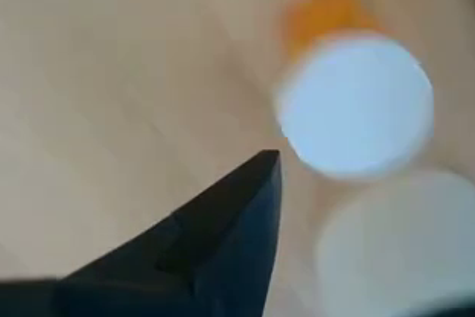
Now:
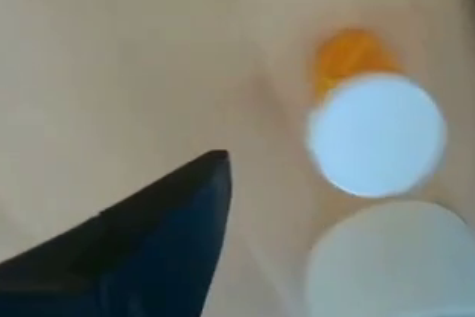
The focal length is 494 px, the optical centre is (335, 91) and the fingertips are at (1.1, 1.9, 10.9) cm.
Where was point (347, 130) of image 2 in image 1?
[321, 107]
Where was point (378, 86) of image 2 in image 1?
[348, 50]
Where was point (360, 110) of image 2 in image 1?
[334, 82]
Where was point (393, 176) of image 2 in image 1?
[380, 148]
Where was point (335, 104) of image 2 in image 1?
[301, 77]
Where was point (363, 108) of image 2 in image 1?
[337, 80]
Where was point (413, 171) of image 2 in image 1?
[403, 141]
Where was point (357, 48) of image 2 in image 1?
[328, 11]
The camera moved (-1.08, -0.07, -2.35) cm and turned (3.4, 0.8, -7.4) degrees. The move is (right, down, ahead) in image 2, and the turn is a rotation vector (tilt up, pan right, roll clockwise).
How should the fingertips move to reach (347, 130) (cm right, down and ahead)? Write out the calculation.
Match in image 1: (321, 107)
Lens distortion: small
Without the rotation = (321, 107) rotated by (-3.4, -0.8, 7.4) degrees = (310, 134)
Disparity in x = 310 - 347 = -37 px
Pixels from centre = 310 - 335 = -25 px
Depth = (focal length · move right - pixels from centre · move ahead) / disparity = (494 · (-1.08) - (-25) · (-2.35)) / (-37) = (-533.52 - 58.75) / (-37) = -592.27 / (-37) = 16.0 cm
Right of the camera = (x - centre x) · depth / focal length = (347 - 335) · 16.0 / 494 = 0.4 cm
Down from the camera = (y - centre y) · depth / focal length = (130 - 91) · 16.0 / 494 = 1.3 cm
From the fingertips = (right, down, depth) - fingertips = (0.4, 1.3, 16.0) - (1.1, 1.9, 10.9) = (-0.7, -0.6, 5.1) cm
Between the fingers? no
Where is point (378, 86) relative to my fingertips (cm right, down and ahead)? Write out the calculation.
Match in image 1: (348, 50)
Lens distortion: small
Without the rotation = (348, 50) rotated by (-3.4, -0.8, 7.4) degrees = (344, 81)
Disparity in x = 344 - 378 = -34 px
Pixels from centre = 344 - 335 = 9 px
Depth = (focal length · move right - pixels from centre · move ahead) / disparity = (494 · (-1.08) - 9 · (-2.35)) / (-34) = (-533.52 - (-21.15)) / (-34) = -512.37 / (-34) = 15.1 cm
Right of the camera = (x - centre x) · depth / focal length = (378 - 335) · 15.1 / 494 = 1.3 cm
Down from the camera = (y - centre y) · depth / focal length = (86 - 91) · 15.1 / 494 = -0.2 cm
From the fingertips = (right, down, depth) - fingertips = (1.3, -0.2, 15.1) - (1.1, 1.9, 10.9) = (0.2, -2.1, 4.2) cm
Between the fingers? no
